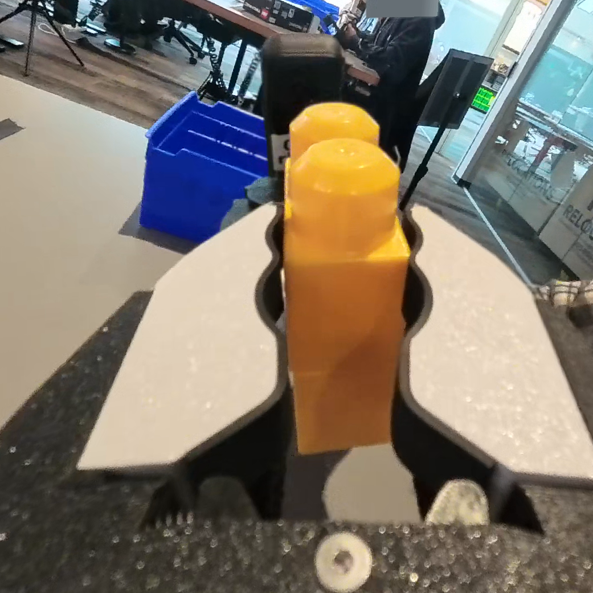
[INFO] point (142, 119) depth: 269.6 centimetres
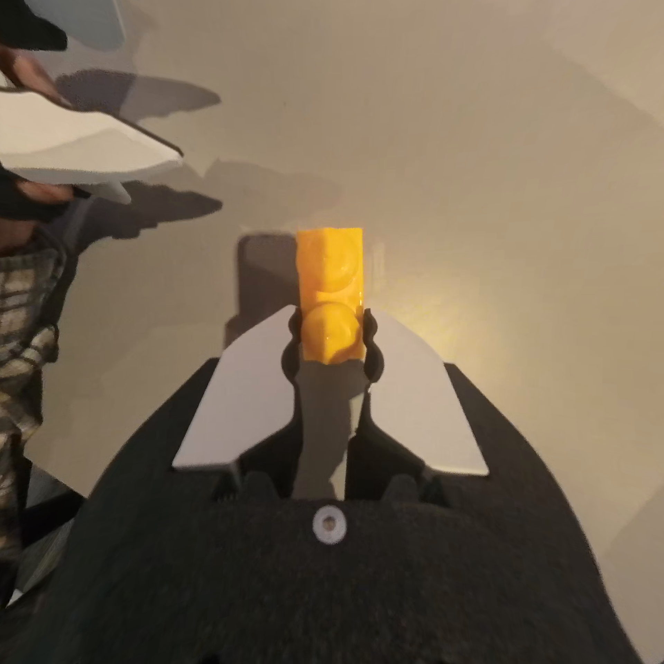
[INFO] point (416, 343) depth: 10.3 centimetres
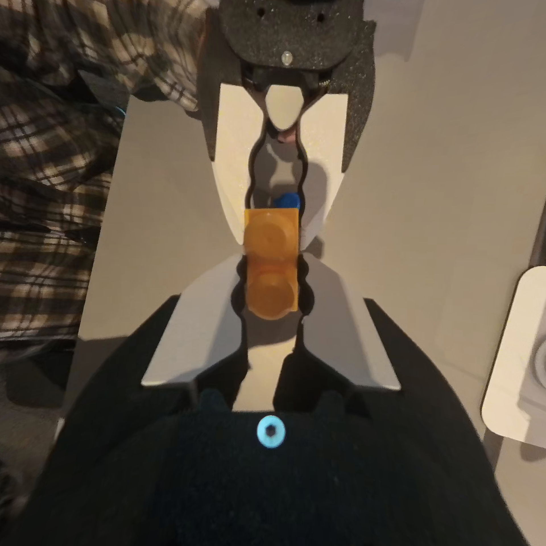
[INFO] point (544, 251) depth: 29.8 centimetres
